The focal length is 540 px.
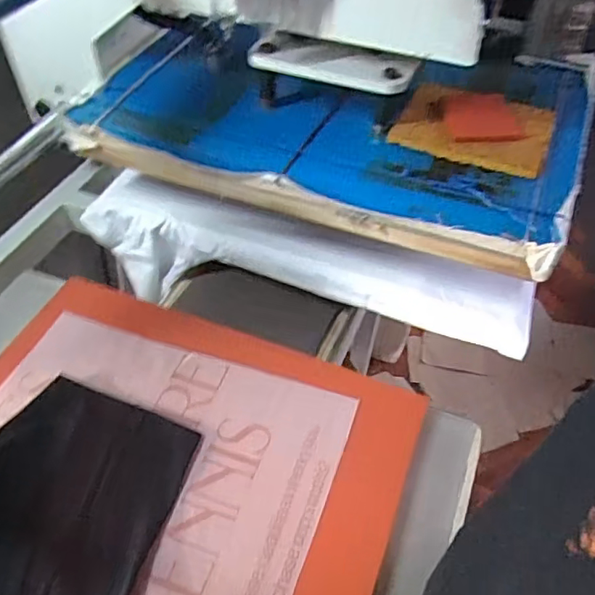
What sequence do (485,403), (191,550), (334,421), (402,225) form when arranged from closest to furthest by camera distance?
1. (191,550)
2. (334,421)
3. (402,225)
4. (485,403)

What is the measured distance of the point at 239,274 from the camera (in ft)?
2.585

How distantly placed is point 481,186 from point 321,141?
0.626ft

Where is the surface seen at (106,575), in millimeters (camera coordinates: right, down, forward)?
(-163, 236, 419)

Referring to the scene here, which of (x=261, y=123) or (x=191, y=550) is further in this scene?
(x=261, y=123)

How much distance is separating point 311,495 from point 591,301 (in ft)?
6.796

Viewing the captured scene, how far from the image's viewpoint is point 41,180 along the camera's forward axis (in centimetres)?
92.8

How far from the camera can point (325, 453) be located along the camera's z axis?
0.513m

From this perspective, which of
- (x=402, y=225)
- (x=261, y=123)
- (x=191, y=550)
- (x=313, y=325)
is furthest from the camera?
(x=313, y=325)

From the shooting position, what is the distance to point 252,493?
1.590 feet

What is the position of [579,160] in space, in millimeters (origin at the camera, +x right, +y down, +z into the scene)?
(320, -151, 658)

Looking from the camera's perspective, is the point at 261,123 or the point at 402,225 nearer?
the point at 402,225

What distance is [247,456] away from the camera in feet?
1.672

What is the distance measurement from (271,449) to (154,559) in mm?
148

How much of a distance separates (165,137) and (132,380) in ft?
1.024

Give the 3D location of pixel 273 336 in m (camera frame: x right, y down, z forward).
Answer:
(-0.039, 0.062, 0.809)

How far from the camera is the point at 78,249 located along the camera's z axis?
3.517ft

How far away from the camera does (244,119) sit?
2.357 ft

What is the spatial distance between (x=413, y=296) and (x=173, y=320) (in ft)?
0.987

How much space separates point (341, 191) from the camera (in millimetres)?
616

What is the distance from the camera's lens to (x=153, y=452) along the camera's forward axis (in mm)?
508

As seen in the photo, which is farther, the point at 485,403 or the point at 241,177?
the point at 485,403

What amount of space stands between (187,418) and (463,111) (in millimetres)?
494
